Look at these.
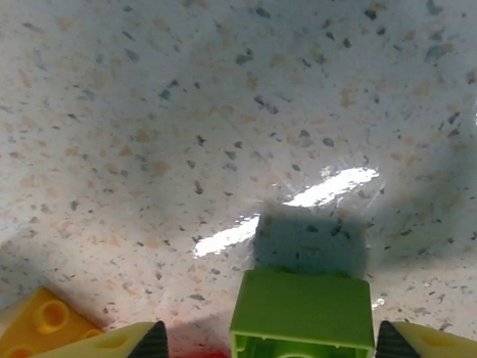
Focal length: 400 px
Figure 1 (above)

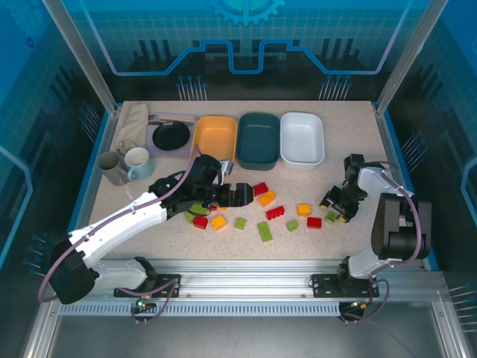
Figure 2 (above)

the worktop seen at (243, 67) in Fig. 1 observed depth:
8 cm
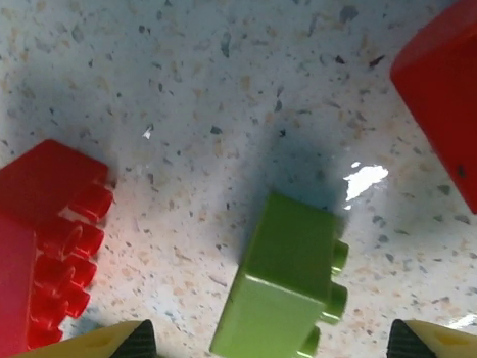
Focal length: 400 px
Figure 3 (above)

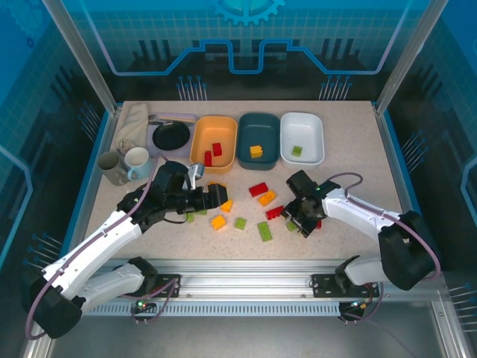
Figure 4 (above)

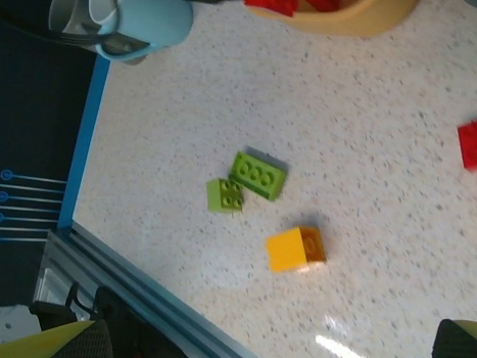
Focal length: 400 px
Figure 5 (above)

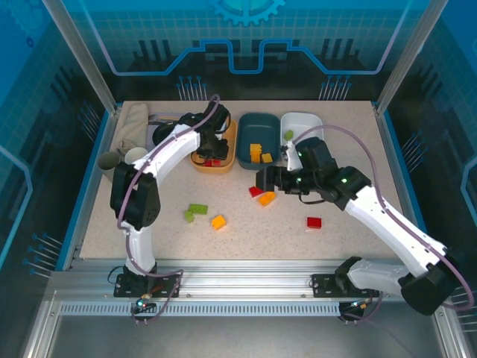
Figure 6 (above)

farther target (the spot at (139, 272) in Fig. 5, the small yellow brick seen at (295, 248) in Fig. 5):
The spot at (139, 272) in Fig. 5
